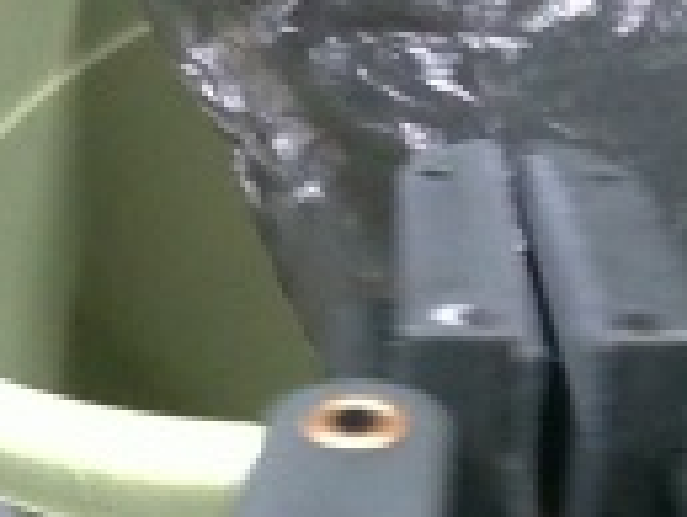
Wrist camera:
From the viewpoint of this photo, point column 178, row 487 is eleven centimetres away.
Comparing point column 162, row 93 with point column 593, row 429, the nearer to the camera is point column 593, row 429.
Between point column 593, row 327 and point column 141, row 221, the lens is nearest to point column 593, row 327.
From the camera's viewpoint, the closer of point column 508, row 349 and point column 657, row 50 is point column 508, row 349.
